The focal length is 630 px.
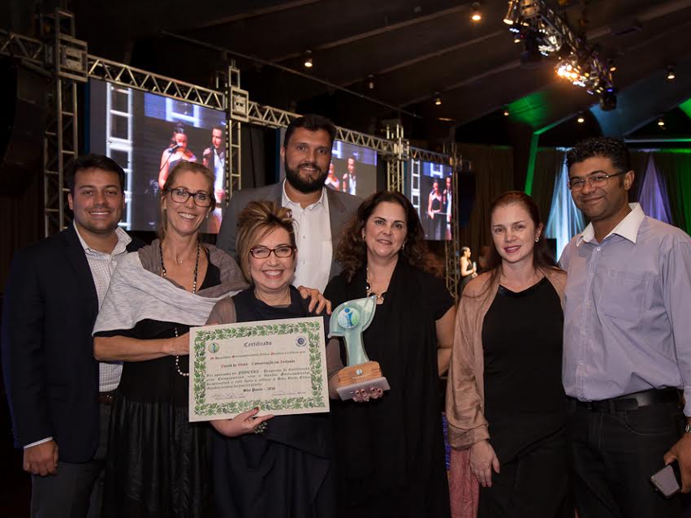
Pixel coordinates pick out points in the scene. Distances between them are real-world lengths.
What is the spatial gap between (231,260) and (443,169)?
11.1 metres

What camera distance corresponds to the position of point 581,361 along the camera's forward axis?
2368 millimetres

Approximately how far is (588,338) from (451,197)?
11.2 m

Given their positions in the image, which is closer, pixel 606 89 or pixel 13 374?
pixel 13 374

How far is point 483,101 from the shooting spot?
44.2 feet

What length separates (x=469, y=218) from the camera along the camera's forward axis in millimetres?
15734

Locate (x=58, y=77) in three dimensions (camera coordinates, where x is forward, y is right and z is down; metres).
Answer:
(5.78, -2.61, -1.65)

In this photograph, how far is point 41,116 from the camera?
18.4 feet

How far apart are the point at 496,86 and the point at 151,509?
12.4 m

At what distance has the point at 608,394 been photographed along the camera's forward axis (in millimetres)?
2323

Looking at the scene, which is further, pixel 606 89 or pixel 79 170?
pixel 606 89

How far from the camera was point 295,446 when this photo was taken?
6.84ft

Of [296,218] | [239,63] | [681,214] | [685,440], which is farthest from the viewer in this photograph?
[681,214]

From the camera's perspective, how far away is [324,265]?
10.2ft

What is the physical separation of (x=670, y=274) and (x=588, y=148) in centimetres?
58

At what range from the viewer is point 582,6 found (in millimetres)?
9621

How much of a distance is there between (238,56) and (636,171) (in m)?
11.9

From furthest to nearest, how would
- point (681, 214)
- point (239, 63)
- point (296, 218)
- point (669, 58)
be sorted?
point (681, 214) → point (669, 58) → point (239, 63) → point (296, 218)

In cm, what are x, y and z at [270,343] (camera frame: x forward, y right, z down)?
(201, -24, 27)

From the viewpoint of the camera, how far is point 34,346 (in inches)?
90.8

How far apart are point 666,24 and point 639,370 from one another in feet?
36.7

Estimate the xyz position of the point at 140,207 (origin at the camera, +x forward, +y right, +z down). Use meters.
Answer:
(6.70, -2.17, -0.54)

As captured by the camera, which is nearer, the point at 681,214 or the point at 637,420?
the point at 637,420
